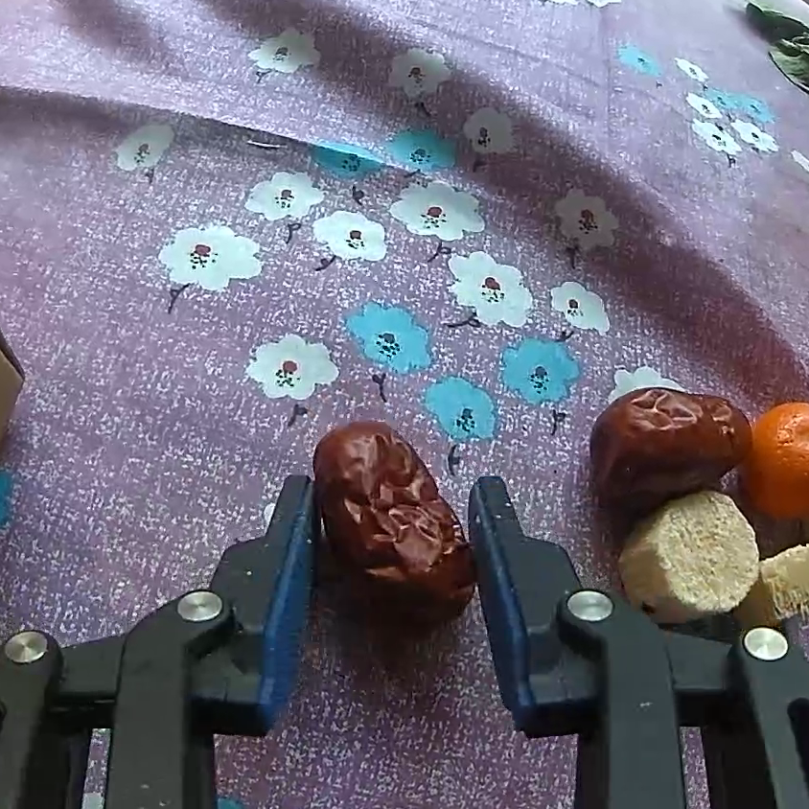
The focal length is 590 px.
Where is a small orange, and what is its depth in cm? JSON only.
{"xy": [798, 456], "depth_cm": 13.0}
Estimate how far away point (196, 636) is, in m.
0.071
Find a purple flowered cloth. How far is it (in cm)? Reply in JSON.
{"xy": [325, 127], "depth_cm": 19.0}
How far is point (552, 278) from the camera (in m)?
0.175
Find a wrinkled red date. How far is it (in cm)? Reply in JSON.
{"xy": [388, 525], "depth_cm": 10.5}
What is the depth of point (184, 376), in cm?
14.0
